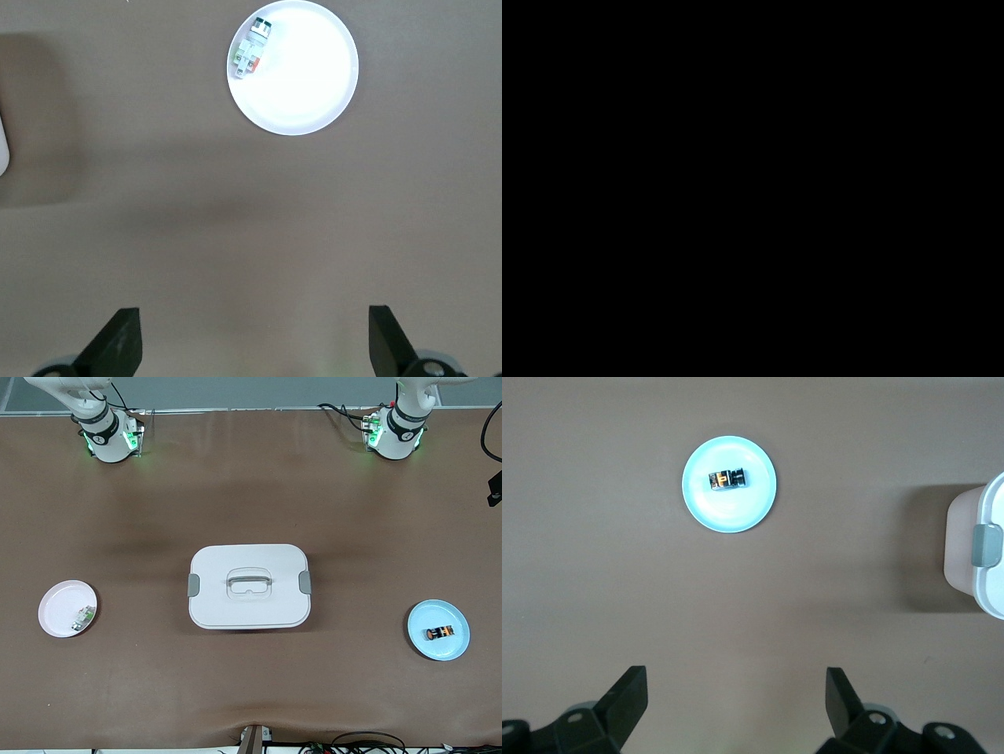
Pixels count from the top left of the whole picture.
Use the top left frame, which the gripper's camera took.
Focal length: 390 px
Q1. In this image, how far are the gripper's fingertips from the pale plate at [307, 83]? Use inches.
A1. 17.4

